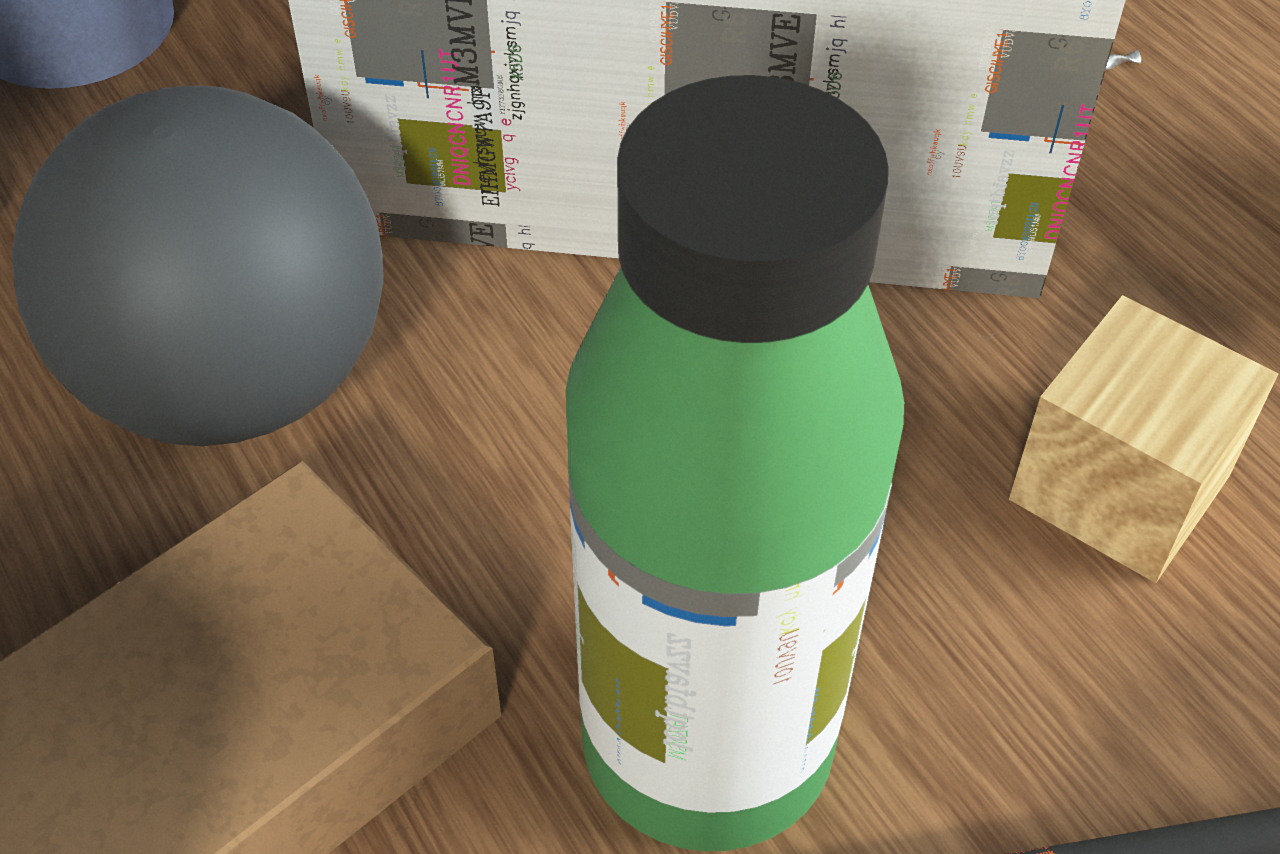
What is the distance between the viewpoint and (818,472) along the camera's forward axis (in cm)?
19.7

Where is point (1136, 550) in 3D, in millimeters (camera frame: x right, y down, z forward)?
(91, 23, 302)

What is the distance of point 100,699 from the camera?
0.857ft

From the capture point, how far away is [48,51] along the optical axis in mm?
380

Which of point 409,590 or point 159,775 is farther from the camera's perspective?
point 409,590

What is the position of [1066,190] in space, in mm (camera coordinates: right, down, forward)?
(84, -47, 324)

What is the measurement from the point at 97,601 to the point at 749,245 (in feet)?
0.49

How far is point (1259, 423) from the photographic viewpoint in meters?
0.33

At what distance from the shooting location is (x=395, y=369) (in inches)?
13.24

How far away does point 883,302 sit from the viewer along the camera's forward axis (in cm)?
34.9

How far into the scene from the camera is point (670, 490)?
198 mm

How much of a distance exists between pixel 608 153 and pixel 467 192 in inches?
1.31

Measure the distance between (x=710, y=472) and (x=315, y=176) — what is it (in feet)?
0.41

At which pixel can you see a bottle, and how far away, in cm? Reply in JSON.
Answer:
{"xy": [730, 459], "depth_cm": 19.4}

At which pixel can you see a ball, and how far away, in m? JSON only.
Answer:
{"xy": [197, 265], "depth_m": 0.275}

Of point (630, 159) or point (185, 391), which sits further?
point (185, 391)

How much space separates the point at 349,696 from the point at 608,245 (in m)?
0.13

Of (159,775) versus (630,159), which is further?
(159,775)

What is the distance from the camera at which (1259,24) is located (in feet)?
1.33
